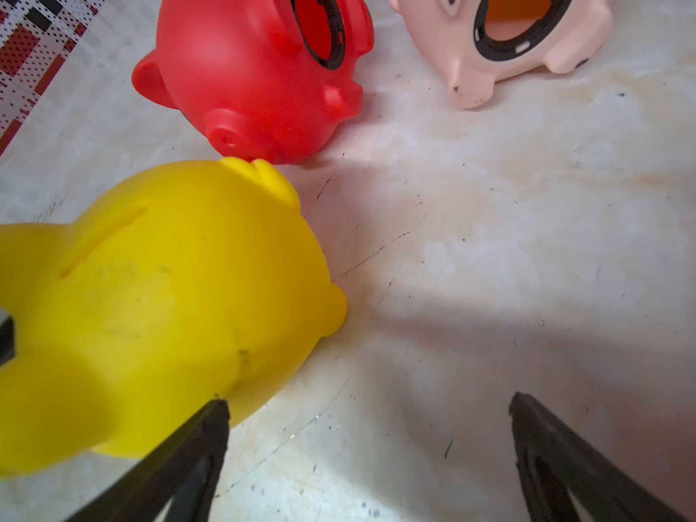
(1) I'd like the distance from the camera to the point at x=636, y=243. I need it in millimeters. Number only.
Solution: 125
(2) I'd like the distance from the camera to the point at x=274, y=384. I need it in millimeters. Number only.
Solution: 116
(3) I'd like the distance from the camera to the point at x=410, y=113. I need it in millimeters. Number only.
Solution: 192
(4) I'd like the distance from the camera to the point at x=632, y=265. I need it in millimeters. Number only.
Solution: 123
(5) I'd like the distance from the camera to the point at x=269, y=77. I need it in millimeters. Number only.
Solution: 144
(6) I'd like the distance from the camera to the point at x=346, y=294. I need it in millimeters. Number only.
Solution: 170
